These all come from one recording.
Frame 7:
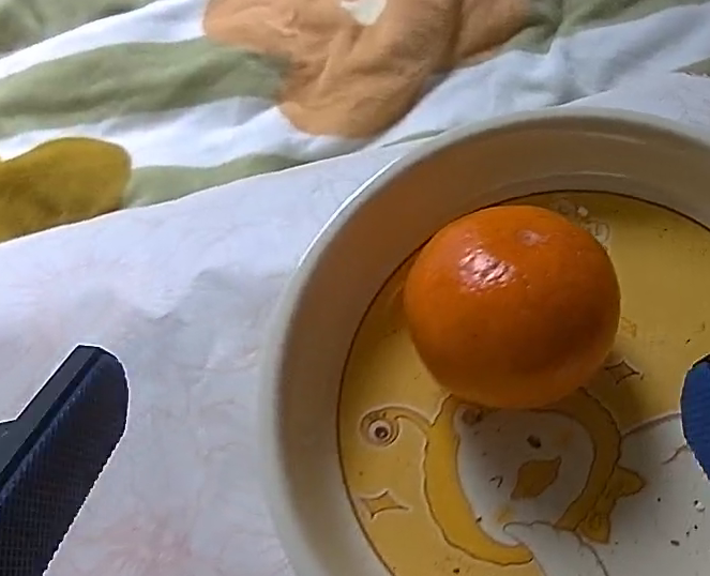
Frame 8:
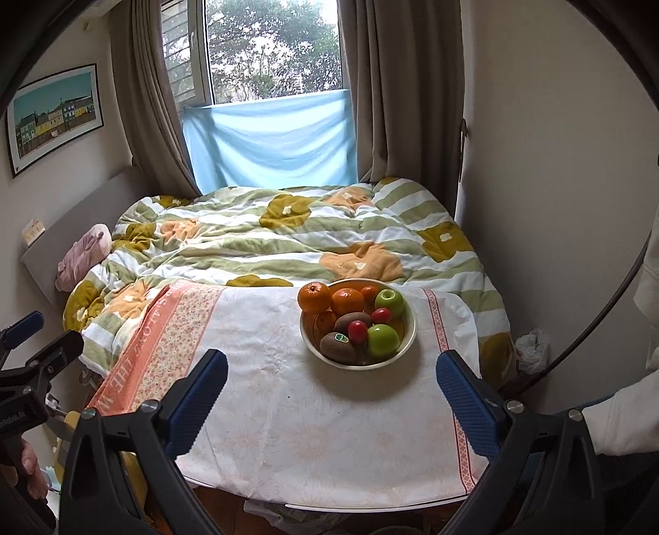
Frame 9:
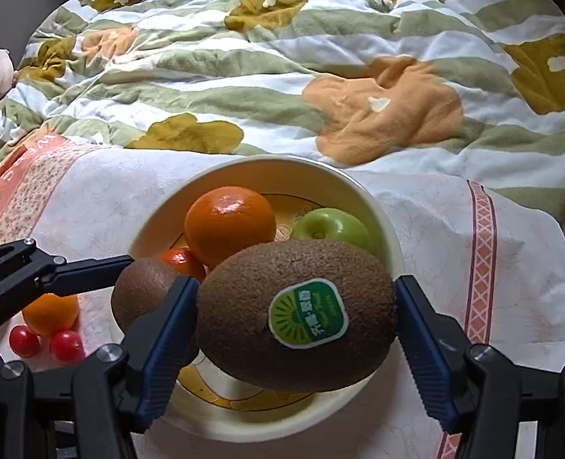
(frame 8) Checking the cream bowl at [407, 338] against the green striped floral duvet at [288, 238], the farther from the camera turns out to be the green striped floral duvet.
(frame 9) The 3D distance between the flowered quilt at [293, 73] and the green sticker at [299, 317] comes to 639 millimeters.
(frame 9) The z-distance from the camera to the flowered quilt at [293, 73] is 643 millimeters.
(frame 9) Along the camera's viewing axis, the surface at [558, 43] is 478 millimeters out.
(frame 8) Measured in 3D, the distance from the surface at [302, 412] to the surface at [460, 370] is 306 millimeters.
